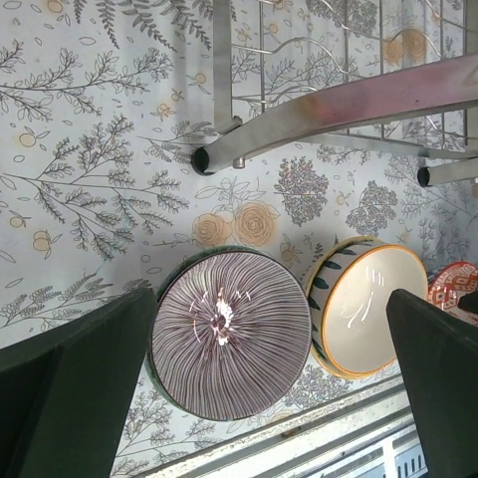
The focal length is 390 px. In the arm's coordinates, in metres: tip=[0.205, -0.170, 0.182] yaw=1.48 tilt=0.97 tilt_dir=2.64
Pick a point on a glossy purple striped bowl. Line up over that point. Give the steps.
Glossy purple striped bowl: at (229, 349)
Where the gripper would land: (182, 271)
Error right in the image: about 0.047 m
Error up in the image: about -0.064 m
Image right, in the arm's axes = (cos(yaw), sin(yaw)) = (cos(1.48), sin(1.48)) = (0.091, 0.996)
Image up, in the arm's axes = (-sin(yaw), cos(yaw)) = (-0.996, 0.091)
Move = error right * image right + error up * image up = 0.047 * (0.091, 0.996) + (-0.064) * (-0.996, 0.091) = (0.068, 0.041) m
Target = tip + move = (0.205, -0.170) + (0.068, 0.041) = (0.273, -0.129) m
Length of the move = sqrt(0.068^2 + 0.041^2) = 0.079 m
Lined up before the move (within 0.02 m)? 0.079 >= 0.02, so no
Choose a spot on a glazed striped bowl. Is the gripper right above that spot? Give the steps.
Glazed striped bowl: at (363, 343)
Where the gripper would land: (182, 271)
Error right in the image: about 0.168 m
Error up in the image: about -0.073 m
Image right, in the arm's axes = (cos(yaw), sin(yaw)) = (cos(1.48), sin(1.48)) = (0.091, 0.996)
Image up, in the arm's axes = (-sin(yaw), cos(yaw)) = (-0.996, 0.091)
Move = error right * image right + error up * image up = 0.168 * (0.091, 0.996) + (-0.073) * (-0.996, 0.091) = (0.088, 0.161) m
Target = tip + move = (0.205, -0.170) + (0.088, 0.161) = (0.293, -0.009) m
Length of the move = sqrt(0.088^2 + 0.161^2) = 0.183 m
Lined up (within 0.02 m)? 0.183 >= 0.02, so no
